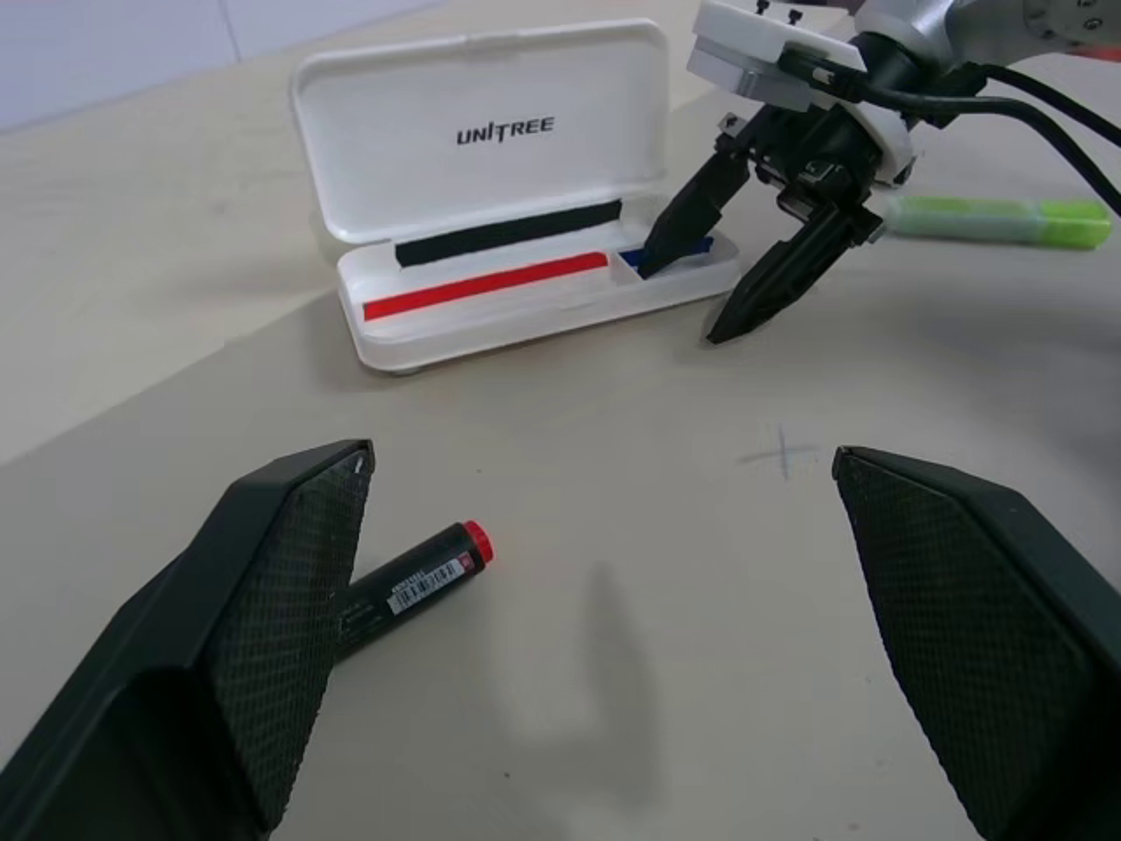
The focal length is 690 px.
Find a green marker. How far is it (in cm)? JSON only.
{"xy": [1001, 221], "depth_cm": 36.5}
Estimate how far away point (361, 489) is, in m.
0.099
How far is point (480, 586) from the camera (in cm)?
22.7
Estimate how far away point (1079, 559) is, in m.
0.066
